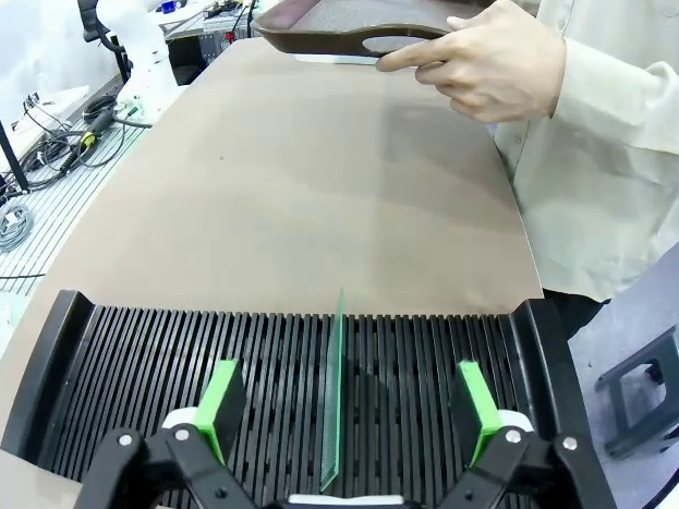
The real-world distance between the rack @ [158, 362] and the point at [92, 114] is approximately 40.8 in.
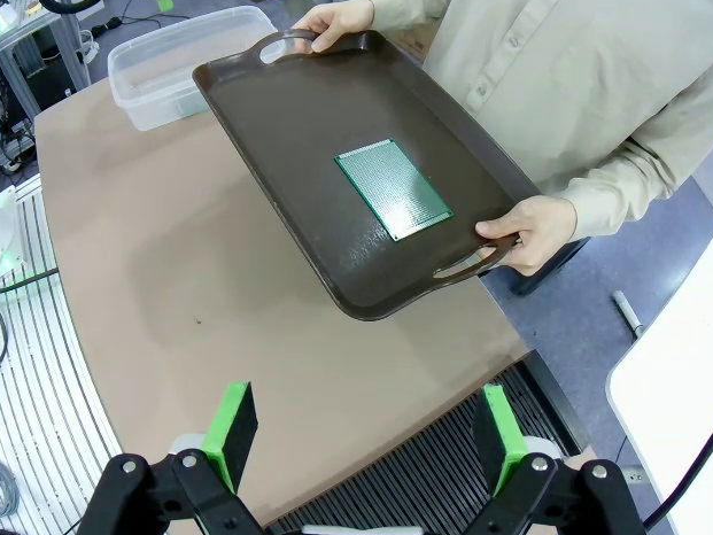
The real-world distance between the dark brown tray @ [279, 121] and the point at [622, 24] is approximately 16.6 in.
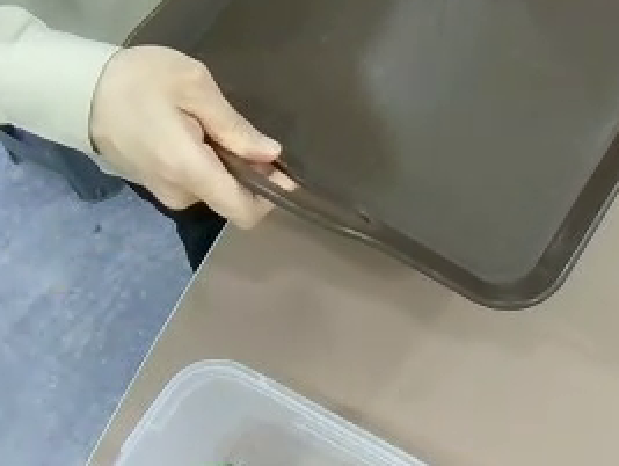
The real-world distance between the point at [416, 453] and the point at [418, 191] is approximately 7.7 in.
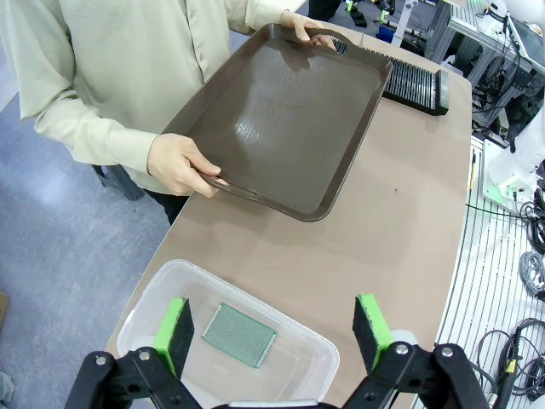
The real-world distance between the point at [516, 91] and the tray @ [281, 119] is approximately 89.0 in.
